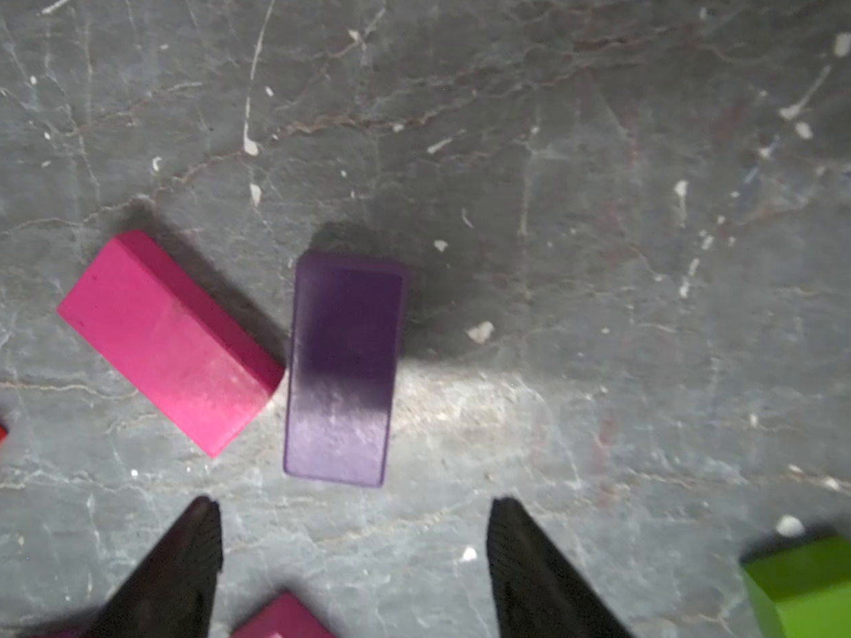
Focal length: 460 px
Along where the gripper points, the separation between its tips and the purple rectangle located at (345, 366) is 0.039 m.
